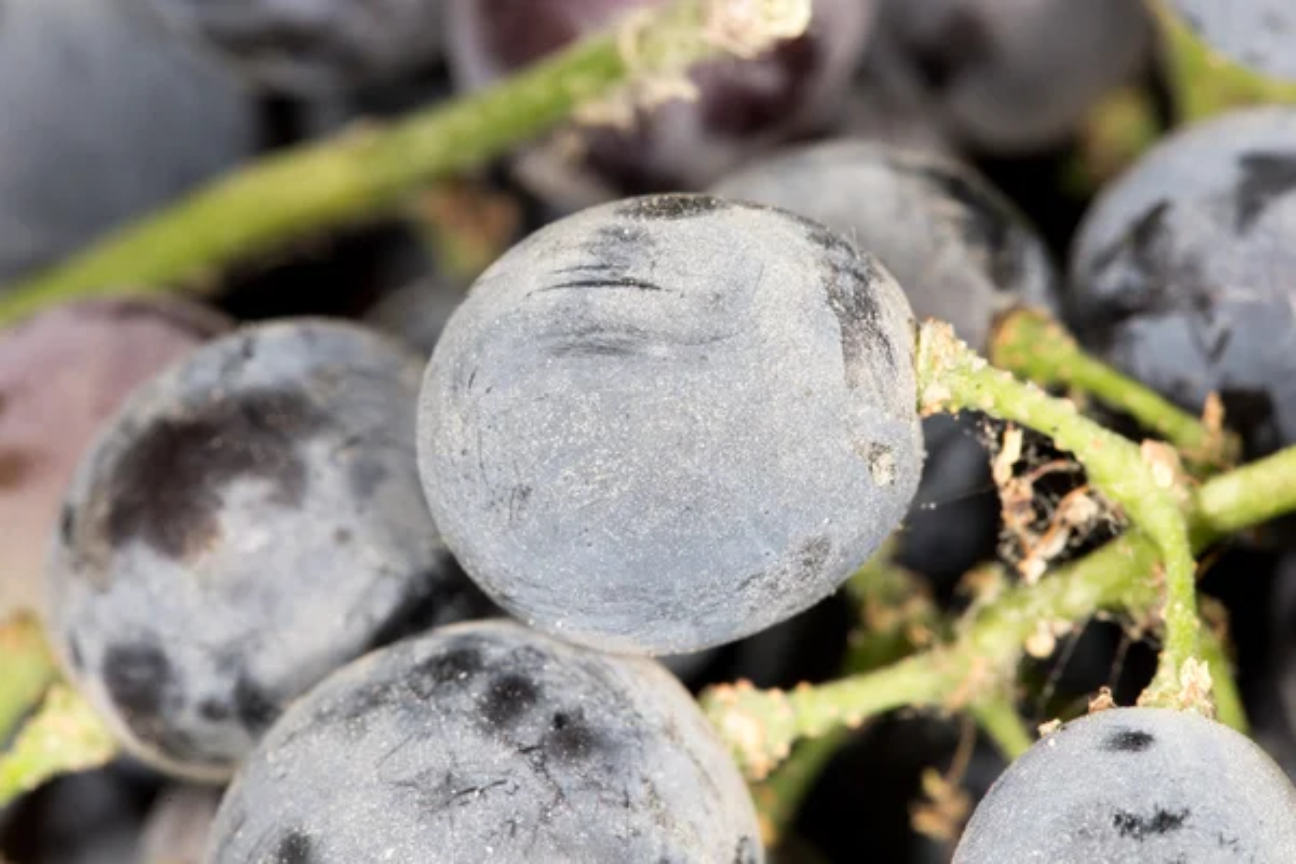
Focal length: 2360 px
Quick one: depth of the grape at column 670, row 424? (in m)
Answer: 0.073 metres
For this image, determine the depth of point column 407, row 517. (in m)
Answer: 0.087 metres
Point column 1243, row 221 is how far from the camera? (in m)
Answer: 0.089 metres
